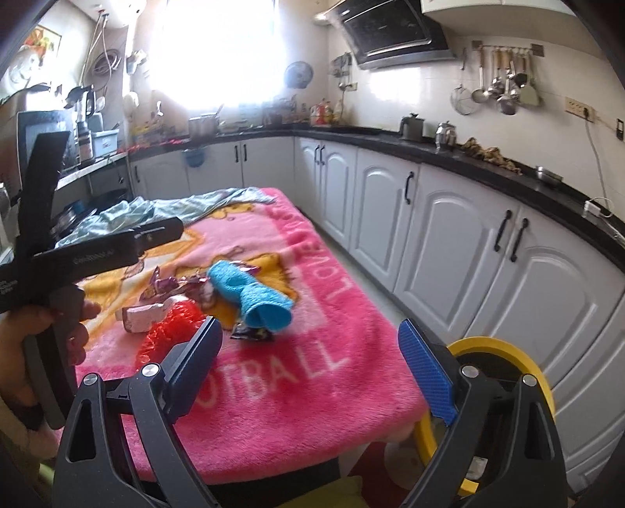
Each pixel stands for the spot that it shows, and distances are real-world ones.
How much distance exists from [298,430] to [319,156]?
4.844 feet

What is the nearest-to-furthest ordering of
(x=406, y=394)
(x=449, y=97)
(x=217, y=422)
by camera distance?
(x=217, y=422) < (x=406, y=394) < (x=449, y=97)

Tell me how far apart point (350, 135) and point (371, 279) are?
2.510ft

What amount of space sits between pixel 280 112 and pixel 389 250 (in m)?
1.741

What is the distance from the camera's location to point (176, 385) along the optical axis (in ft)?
0.226

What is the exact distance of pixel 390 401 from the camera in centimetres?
20.8

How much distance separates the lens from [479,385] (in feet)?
0.200

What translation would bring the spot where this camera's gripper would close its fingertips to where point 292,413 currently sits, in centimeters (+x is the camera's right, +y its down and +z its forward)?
(-1.9, 11.8, 7.1)

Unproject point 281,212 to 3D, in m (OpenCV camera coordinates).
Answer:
(-0.074, -0.115, 0.609)

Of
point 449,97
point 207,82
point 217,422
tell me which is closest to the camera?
point 217,422

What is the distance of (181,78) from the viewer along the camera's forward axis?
56.89 inches

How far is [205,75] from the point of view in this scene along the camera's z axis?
152.9 cm

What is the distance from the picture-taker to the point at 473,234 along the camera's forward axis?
60.7cm

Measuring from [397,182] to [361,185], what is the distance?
255 millimetres

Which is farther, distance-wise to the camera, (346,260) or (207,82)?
(207,82)

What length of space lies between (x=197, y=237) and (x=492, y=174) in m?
0.773

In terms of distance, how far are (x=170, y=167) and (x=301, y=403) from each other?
1.740 metres

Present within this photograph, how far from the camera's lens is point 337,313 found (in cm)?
32.6

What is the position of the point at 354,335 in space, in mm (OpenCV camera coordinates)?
(54, 96, 281)

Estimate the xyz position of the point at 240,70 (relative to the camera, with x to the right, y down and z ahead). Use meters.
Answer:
(-0.643, -1.714, 1.639)

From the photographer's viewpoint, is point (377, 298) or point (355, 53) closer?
point (377, 298)

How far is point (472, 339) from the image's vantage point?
31.8cm

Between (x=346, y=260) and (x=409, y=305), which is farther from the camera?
(x=346, y=260)

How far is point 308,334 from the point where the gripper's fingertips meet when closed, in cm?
17.5

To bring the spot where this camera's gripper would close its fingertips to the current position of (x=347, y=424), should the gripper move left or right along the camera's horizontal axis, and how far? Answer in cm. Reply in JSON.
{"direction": "right", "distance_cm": 3.5}

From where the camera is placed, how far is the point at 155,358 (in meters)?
0.198

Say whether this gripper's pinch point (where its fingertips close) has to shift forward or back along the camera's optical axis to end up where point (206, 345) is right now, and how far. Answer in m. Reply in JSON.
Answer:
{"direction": "back", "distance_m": 0.031}
